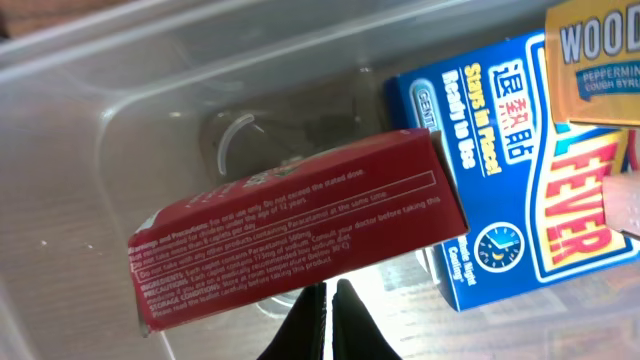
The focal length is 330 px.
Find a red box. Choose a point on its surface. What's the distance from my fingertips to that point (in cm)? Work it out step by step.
Where the fingertips would meet: pixel (319, 296), depth ~ 9.5 cm
Red box: pixel (356, 205), depth ~ 7.1 cm
Forward = object depth - fingertip depth = 7.1 - 9.5 = -2.4 cm
Right of the fingertips ~ 0.8 cm
Down from the fingertips ~ -2.8 cm
Total distance = sqrt(forward**2 + right**2 + down**2) = sqrt((-2.4)**2 + 0.8**2 + (-2.8)**2) = 3.8 cm
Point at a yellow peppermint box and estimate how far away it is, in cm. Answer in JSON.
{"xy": [592, 46], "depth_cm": 9.8}
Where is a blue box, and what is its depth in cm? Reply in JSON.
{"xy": [530, 164], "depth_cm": 12.5}
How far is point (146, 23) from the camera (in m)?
0.142
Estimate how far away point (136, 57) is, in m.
0.145
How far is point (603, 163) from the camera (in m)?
0.126
